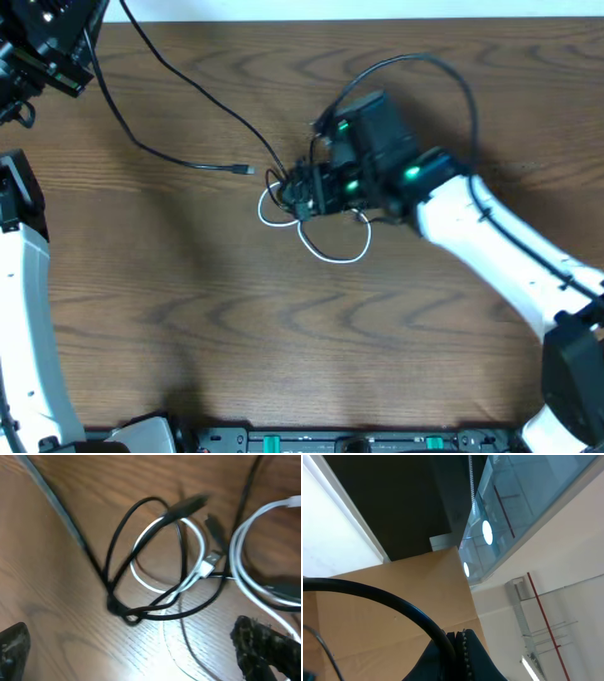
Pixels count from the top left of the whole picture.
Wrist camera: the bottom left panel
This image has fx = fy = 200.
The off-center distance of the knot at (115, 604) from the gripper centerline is 14 mm left.
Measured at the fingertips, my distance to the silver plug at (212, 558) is 149 mm.
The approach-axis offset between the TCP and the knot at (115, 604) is 149 mm.
